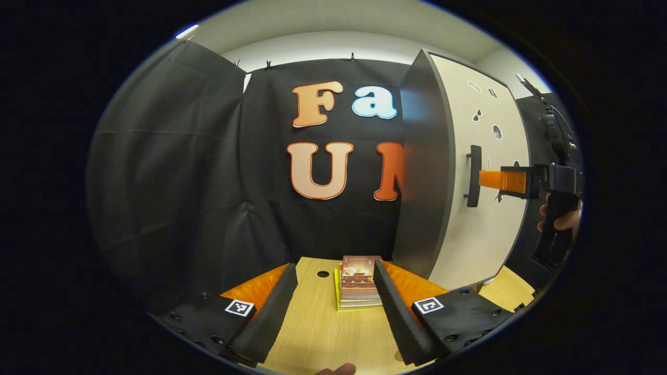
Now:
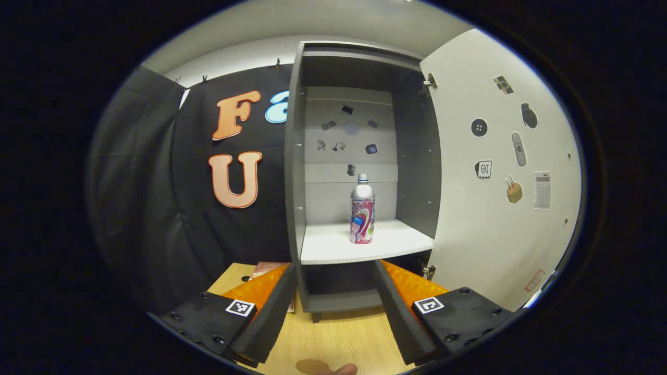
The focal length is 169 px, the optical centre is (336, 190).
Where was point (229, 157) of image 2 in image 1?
[314, 146]
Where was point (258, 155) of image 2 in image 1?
[350, 146]
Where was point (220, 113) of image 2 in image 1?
[298, 100]
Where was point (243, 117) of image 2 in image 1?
[327, 107]
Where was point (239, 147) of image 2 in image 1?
[325, 137]
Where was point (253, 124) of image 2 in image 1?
[339, 115]
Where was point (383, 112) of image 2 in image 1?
hidden
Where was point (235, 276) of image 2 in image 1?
[309, 271]
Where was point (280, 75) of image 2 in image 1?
[359, 70]
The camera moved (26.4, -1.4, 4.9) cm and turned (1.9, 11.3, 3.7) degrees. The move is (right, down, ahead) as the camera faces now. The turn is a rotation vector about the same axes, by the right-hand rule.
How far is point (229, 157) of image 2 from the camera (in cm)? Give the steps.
In image 1: (314, 146)
Lens distortion: too large to triangulate
Depth ≈ 72.0 cm
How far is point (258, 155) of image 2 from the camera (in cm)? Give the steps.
In image 1: (350, 146)
Lens distortion: too large to triangulate
Depth ≈ 73.9 cm
